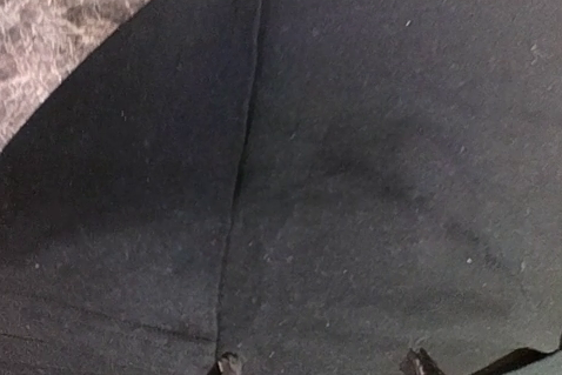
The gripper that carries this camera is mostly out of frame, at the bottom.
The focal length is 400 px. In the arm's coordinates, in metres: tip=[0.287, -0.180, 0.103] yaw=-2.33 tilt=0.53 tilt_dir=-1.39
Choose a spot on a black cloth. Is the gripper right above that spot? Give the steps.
Black cloth: at (386, 133)
Where the gripper would land: (259, 275)
Offset right in the picture: about 0.065 m
Offset up in the picture: about 0.064 m
Picture right, in the arm's axes = (cos(yaw), sin(yaw)) = (cos(-2.33), sin(-2.33)) = (-0.688, -0.725)
Picture up, in the arm's axes = (-sin(yaw), cos(yaw)) = (0.725, -0.688)
Move = offset right * picture right + offset up * picture up = 0.065 * (-0.688, -0.725) + 0.064 * (0.725, -0.688) = (0.002, -0.091) m
New position = tip + move = (0.287, -0.180) + (0.002, -0.091) = (0.289, -0.271) m
Distance to move = sqrt(0.002^2 + (-0.091)^2) = 0.091 m
Lined up (within 0.02 m)? 0.091 >= 0.02, so no
